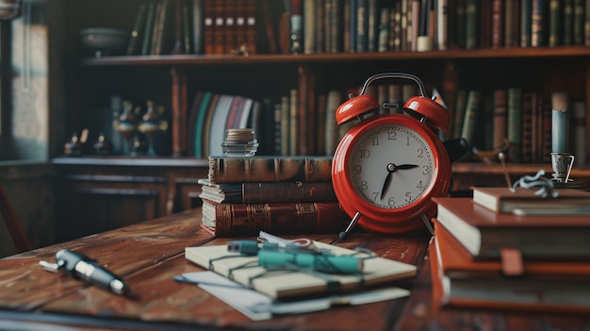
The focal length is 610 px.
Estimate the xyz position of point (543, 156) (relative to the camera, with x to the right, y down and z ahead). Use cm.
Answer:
(99, -4, 245)

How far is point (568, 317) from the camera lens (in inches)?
25.8

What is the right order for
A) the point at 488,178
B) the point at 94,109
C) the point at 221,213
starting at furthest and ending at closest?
1. the point at 94,109
2. the point at 488,178
3. the point at 221,213

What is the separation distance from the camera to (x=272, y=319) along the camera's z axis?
0.66 m

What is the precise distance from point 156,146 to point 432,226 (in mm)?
1900

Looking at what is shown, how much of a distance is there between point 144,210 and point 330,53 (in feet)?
3.51

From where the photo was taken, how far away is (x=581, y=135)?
2418mm

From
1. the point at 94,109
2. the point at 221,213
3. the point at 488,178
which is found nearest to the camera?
the point at 221,213

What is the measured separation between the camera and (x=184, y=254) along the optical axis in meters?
1.02

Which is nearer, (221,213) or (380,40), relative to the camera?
(221,213)

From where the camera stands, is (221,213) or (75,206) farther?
(75,206)

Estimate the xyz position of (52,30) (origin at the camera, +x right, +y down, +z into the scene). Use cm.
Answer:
(-109, -60, 275)

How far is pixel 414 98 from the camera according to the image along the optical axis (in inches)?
47.3

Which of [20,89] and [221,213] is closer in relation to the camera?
[221,213]

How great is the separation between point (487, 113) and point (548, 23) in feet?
1.37

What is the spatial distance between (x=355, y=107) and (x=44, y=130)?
6.58 ft

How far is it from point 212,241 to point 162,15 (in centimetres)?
185

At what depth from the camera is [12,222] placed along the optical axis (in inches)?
59.4

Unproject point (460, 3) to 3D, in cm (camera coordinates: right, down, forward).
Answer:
(67, -65, 247)

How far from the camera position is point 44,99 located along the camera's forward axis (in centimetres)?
275

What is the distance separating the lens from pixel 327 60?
101 inches

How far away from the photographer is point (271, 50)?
2.70 meters

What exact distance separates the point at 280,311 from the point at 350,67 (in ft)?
7.46
